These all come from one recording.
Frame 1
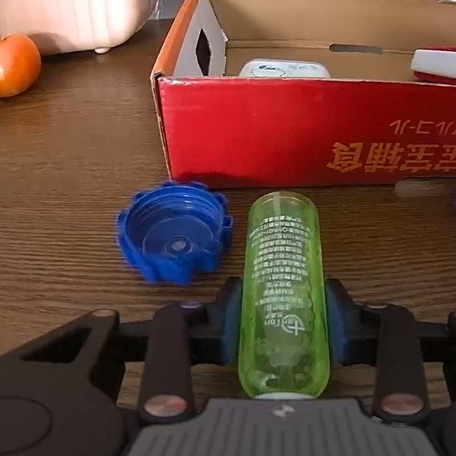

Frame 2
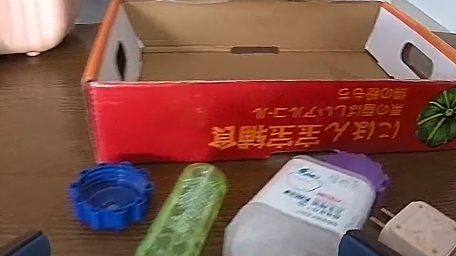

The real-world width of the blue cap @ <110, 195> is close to 52 mm.
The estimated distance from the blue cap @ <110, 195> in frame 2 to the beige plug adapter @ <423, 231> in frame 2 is 199 mm.
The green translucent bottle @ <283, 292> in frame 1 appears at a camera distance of 129 mm.
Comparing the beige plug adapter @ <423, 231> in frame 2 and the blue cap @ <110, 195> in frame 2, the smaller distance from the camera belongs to the beige plug adapter.
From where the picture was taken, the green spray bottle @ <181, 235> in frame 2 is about 240 mm away.
